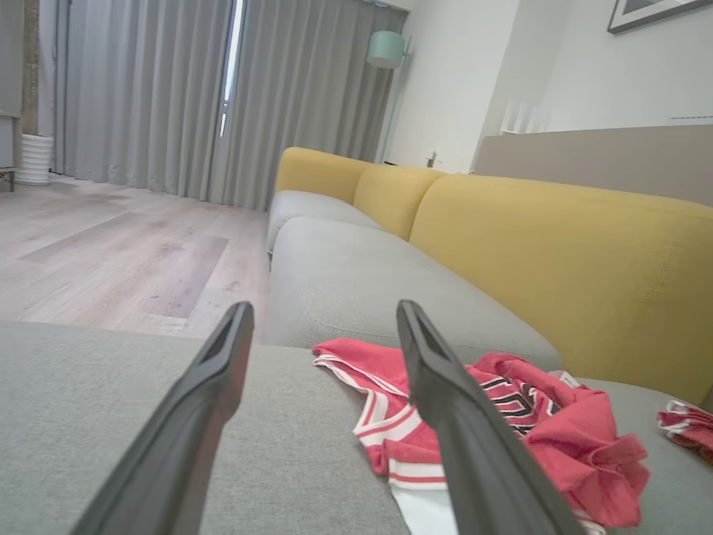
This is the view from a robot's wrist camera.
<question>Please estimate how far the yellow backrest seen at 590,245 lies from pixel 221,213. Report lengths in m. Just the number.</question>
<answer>2.76</answer>
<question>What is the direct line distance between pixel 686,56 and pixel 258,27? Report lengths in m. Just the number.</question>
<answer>3.05</answer>
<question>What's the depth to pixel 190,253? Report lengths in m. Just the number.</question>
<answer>1.83</answer>
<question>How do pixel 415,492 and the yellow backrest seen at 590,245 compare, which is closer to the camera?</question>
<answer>pixel 415,492</answer>
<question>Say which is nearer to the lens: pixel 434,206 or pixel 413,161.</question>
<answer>pixel 434,206</answer>
